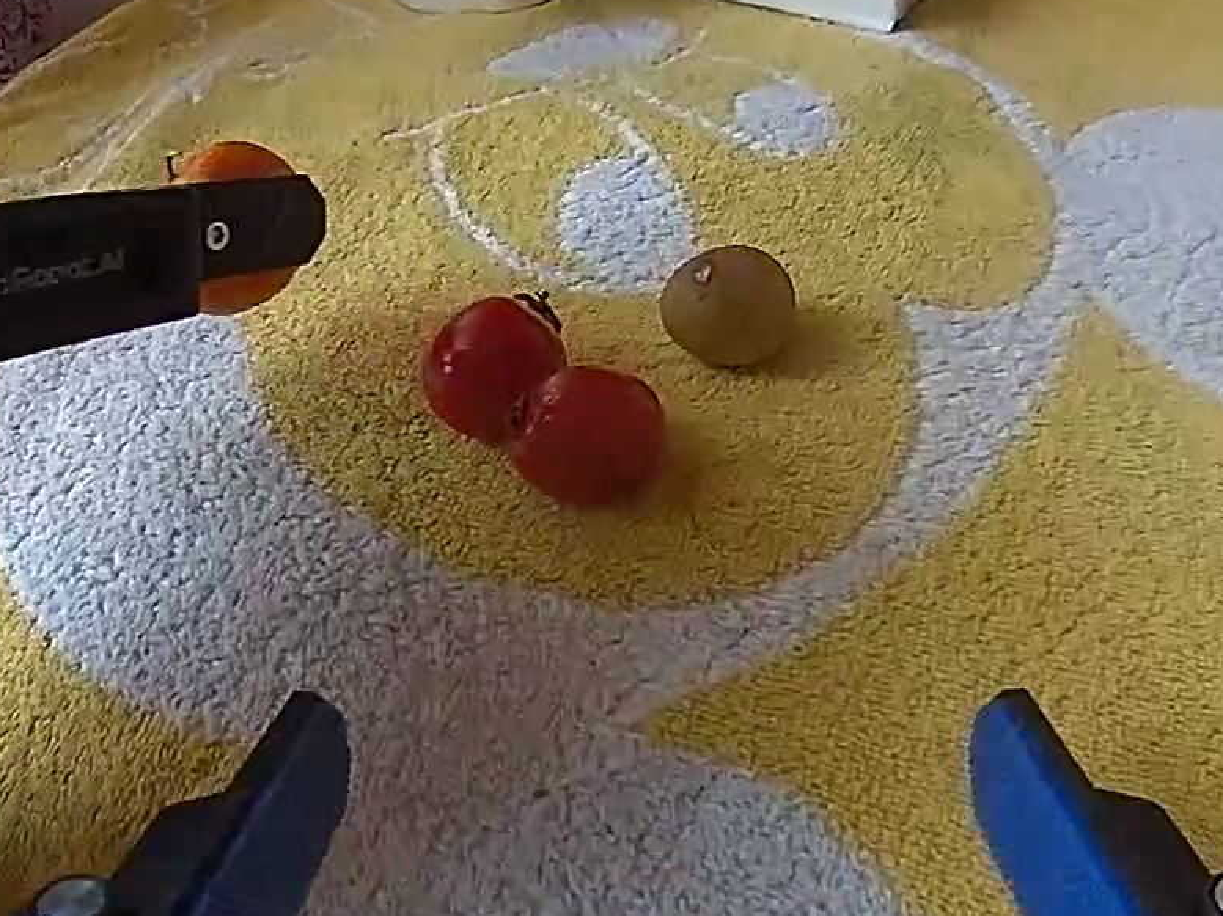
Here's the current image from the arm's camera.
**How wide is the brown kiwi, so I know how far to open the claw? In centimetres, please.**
2.8 centimeters

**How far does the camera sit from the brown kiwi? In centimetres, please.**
19.8 centimeters

